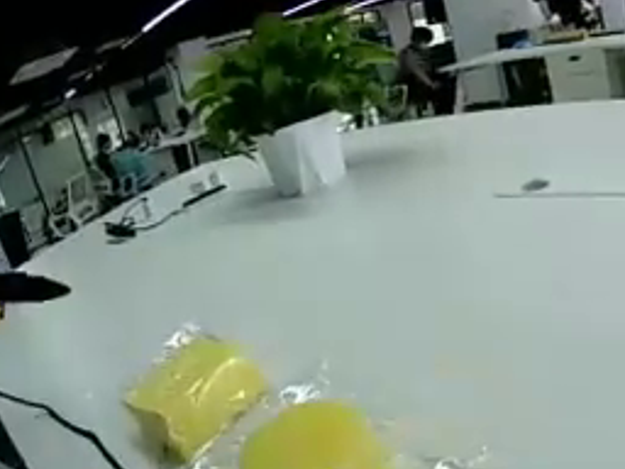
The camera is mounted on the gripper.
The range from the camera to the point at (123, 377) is 0.498 metres.
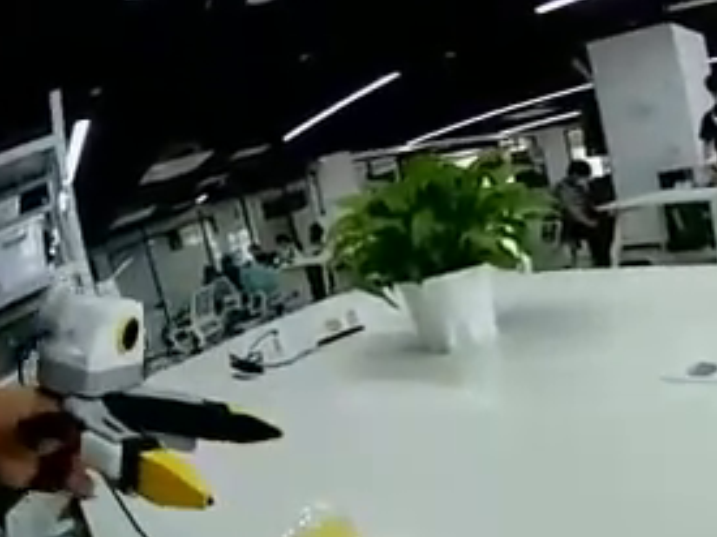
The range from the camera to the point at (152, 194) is 6.570 metres.
